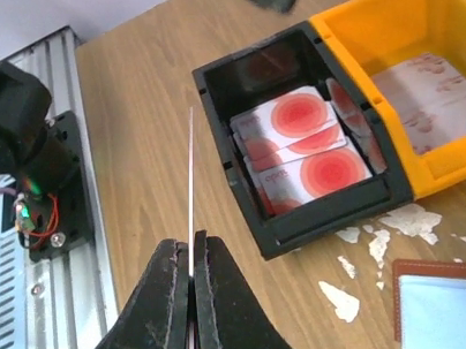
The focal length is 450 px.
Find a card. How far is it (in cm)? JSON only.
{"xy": [294, 116], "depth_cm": 43.3}
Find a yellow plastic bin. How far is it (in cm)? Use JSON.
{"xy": [420, 14], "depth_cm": 42.4}
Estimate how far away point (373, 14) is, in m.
0.418
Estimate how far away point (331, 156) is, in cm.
39.4
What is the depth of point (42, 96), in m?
0.443
